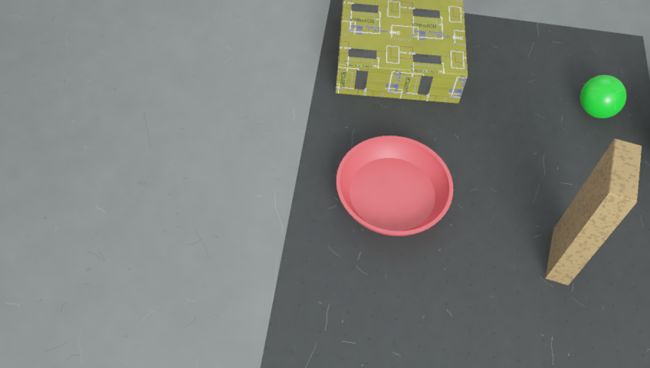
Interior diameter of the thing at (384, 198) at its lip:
99 millimeters
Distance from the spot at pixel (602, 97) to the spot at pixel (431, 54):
172 millimeters
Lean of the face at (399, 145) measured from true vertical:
26 deg
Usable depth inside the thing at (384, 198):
17 millimeters
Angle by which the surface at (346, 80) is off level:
90 deg
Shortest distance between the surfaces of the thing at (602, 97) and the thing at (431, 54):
120 millimeters
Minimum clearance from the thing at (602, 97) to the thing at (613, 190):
136 millimeters
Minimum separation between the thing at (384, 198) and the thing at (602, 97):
169 millimeters
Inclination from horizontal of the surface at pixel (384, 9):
0 deg
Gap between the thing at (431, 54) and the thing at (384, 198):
65 millimeters
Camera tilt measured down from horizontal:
57 deg
